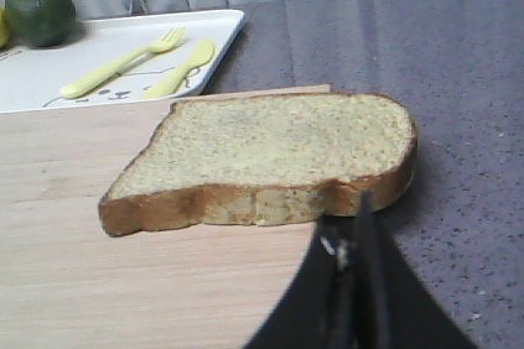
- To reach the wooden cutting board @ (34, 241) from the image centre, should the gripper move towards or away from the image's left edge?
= towards
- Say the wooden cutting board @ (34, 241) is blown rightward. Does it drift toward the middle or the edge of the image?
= the middle
